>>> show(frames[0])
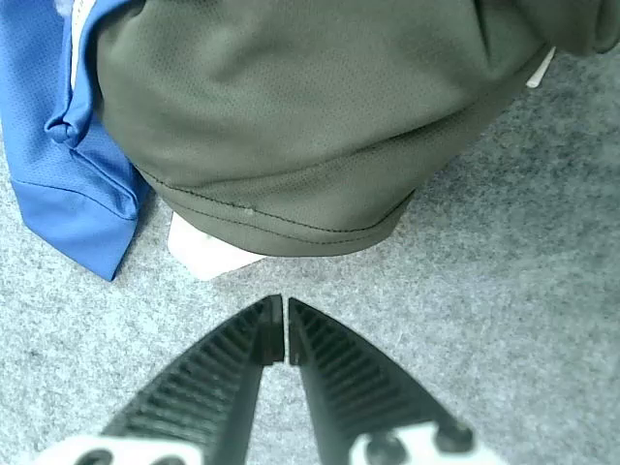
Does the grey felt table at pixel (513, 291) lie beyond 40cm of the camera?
no
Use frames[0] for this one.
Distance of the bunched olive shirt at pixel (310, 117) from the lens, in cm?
Looks like 14.5cm.
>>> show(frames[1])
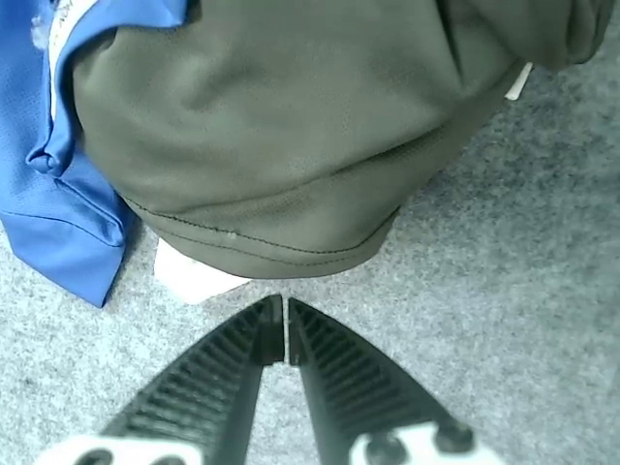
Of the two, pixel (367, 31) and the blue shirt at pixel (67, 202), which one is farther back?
It's the blue shirt at pixel (67, 202).
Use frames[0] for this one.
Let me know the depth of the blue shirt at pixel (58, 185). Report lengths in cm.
19.6cm, roughly.
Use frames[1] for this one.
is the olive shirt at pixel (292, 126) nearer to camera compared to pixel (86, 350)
yes
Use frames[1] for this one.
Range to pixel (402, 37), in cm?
Somewhere near 12.3cm.
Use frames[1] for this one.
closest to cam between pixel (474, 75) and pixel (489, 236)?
Pixel (474, 75).
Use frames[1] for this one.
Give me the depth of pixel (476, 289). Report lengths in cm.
Depth: 17.6cm.
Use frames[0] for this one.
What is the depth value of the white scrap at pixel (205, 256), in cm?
18.8cm, roughly.
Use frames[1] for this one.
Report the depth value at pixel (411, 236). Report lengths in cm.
It's roughly 17.9cm from the lens.
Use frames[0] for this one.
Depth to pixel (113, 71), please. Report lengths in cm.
Roughly 15.1cm from the viewpoint.
